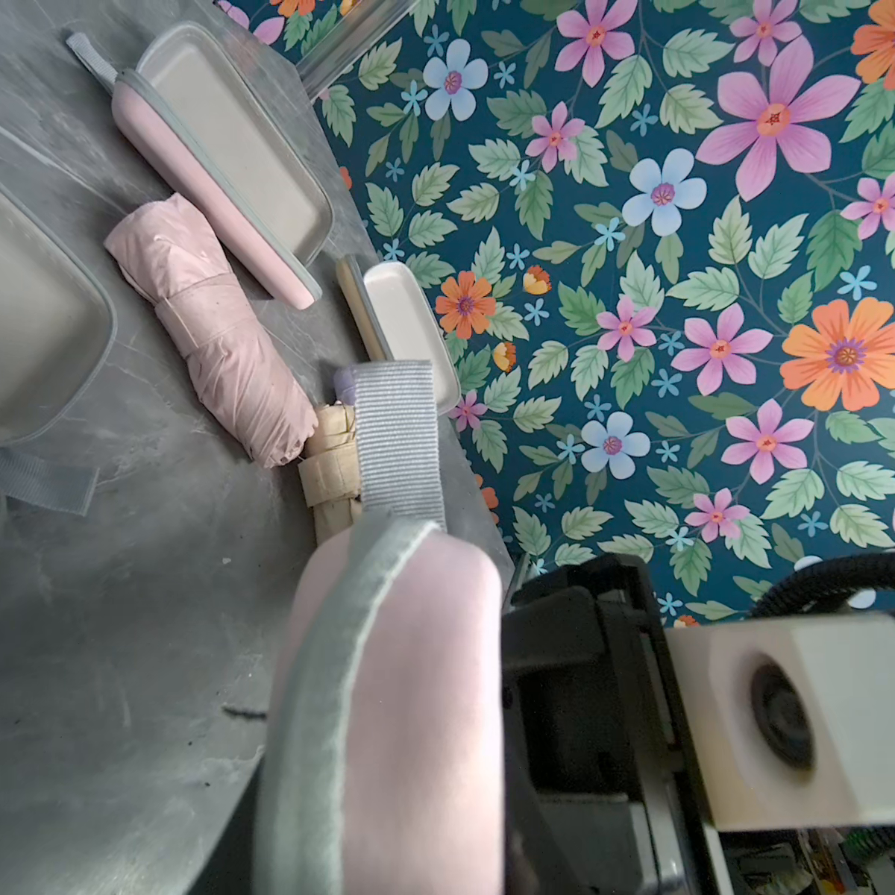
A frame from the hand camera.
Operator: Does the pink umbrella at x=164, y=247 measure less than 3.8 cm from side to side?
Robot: No
